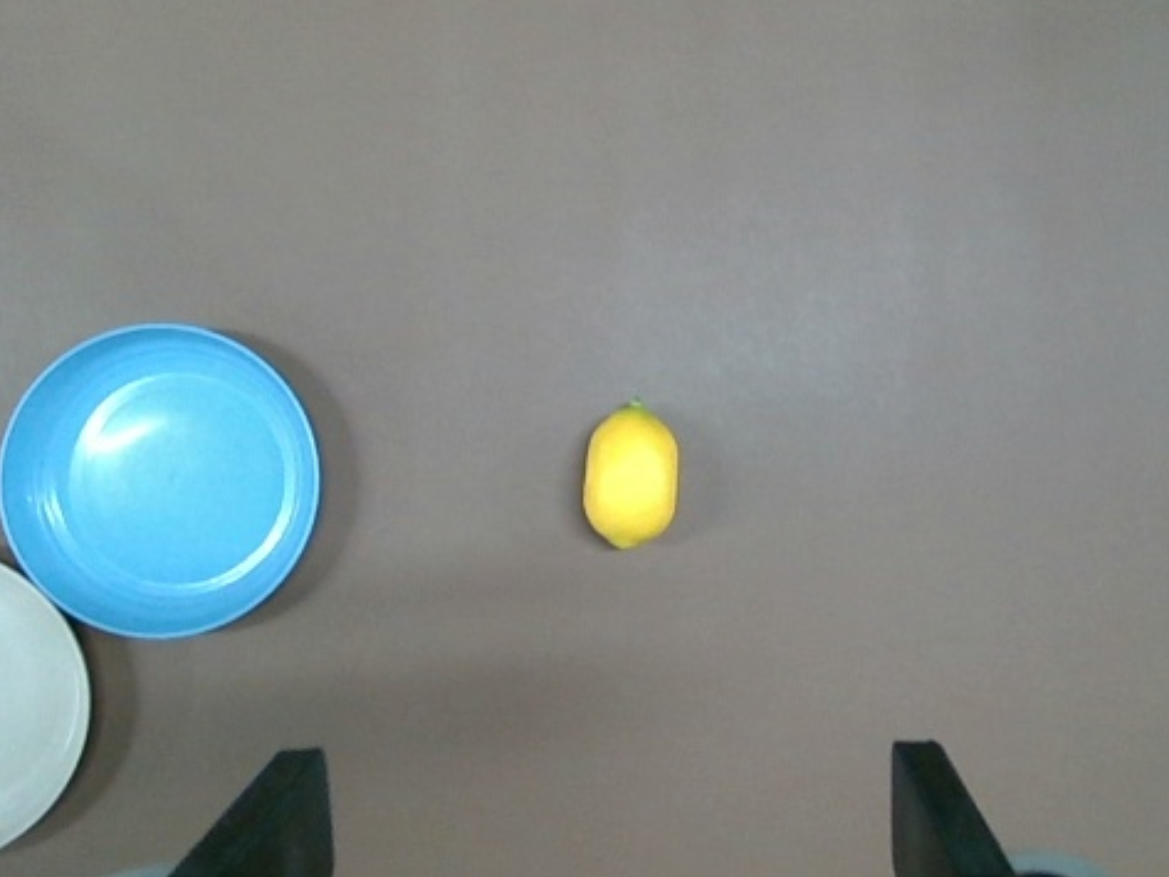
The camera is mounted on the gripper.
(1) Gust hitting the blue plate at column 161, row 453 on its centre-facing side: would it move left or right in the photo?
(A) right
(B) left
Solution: B
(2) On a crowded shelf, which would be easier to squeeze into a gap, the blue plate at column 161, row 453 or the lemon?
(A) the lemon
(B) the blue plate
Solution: A
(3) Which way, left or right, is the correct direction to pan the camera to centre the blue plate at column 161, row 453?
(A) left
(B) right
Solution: A
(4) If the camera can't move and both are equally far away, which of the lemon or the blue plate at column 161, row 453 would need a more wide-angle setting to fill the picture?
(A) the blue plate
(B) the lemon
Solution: A
